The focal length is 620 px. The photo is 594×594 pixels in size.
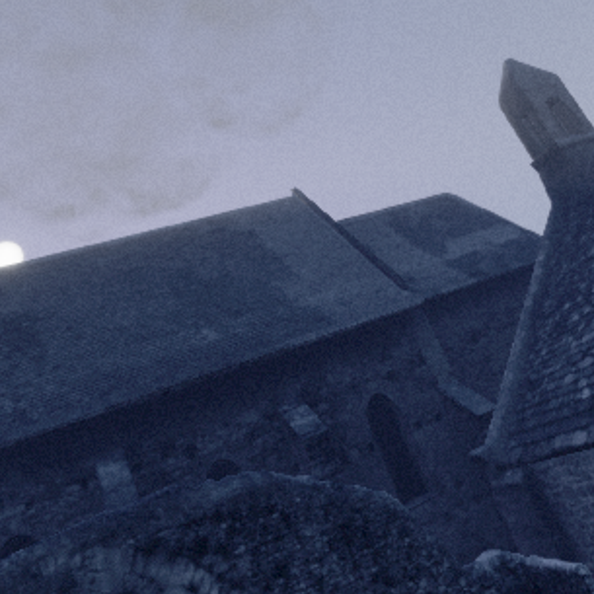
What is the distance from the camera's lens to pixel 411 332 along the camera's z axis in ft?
58.0

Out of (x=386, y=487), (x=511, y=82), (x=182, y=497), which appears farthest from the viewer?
(x=511, y=82)

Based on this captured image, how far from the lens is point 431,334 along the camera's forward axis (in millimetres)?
17807

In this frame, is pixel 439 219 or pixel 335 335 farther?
pixel 439 219

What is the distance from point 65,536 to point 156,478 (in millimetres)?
4744

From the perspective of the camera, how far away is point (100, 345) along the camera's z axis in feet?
54.5

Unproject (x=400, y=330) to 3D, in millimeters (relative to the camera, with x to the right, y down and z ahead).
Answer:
(2858, 788, 17604)

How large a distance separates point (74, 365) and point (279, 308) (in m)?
5.47

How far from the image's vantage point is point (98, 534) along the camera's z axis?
33.4ft

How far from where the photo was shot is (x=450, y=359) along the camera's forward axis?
59.3 feet

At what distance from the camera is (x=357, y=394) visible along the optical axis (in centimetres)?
1665

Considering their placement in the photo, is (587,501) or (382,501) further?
(587,501)

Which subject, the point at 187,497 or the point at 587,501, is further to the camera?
the point at 587,501

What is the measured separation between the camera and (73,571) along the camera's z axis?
9.96 m

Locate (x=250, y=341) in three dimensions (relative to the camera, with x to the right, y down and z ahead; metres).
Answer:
(-1.20, 1.03, 16.57)

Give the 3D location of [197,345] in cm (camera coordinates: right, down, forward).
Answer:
(-255, 112, 1650)

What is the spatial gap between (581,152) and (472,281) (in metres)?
4.87

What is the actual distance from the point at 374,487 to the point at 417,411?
7.33 ft

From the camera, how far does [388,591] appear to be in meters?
10.6

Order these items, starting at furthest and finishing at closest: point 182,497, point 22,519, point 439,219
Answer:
point 439,219 > point 22,519 > point 182,497

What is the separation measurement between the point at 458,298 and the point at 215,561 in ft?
36.7

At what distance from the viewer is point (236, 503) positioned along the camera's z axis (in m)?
10.6

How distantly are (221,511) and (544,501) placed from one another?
24.1 feet
